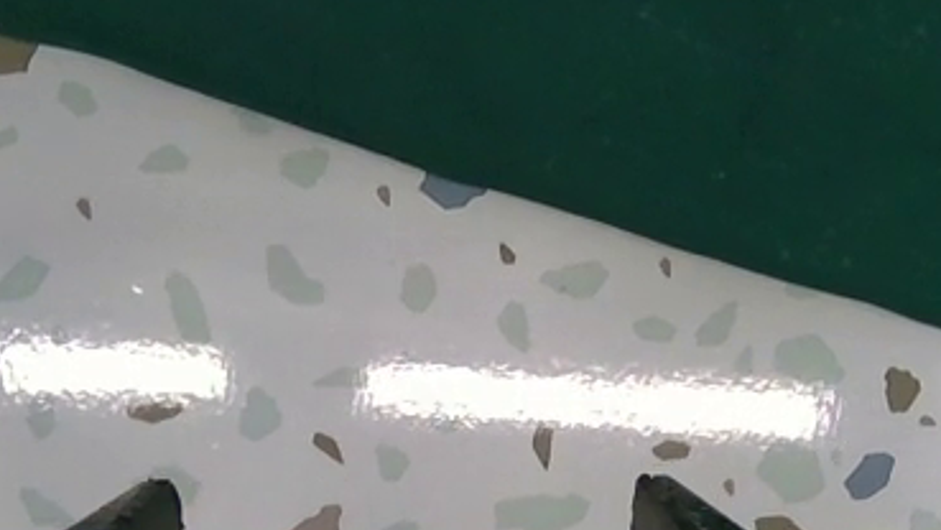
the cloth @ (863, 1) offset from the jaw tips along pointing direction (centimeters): 13.7
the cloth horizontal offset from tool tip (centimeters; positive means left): -10.6
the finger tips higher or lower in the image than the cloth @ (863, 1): lower
